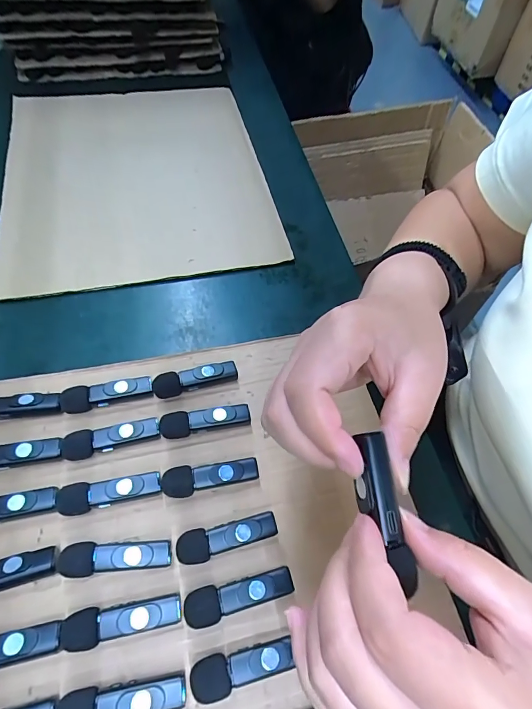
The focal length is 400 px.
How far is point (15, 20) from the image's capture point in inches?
19.92

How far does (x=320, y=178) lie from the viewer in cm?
76.1

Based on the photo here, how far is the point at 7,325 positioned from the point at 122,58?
45.6 centimetres

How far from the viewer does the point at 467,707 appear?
0.370 feet

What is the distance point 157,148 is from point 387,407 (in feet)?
1.66

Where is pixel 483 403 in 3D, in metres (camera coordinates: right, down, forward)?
(0.144, 0.032, 0.263)

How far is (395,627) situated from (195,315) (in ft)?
1.00

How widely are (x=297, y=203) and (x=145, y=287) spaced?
0.719 ft

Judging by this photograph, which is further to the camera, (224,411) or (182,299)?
(182,299)

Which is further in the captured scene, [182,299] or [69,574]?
[182,299]

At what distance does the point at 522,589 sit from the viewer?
0.484 feet

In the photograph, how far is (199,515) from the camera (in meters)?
0.27

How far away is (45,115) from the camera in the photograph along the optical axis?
52.1 cm

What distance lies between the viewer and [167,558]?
24.8 centimetres

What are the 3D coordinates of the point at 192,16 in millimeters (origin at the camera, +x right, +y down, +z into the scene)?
(-99, -454, 533)

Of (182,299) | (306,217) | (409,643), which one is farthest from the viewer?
(306,217)

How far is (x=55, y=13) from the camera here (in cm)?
50.1

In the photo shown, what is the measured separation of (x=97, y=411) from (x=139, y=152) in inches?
15.76

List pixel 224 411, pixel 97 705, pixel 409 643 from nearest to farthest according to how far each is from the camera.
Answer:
pixel 409 643, pixel 97 705, pixel 224 411

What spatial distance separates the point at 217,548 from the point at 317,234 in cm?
34.5

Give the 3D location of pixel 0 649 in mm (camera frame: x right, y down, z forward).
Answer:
(-143, 159, 214)

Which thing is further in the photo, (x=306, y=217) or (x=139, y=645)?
(x=306, y=217)

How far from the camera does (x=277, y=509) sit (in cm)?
27.4
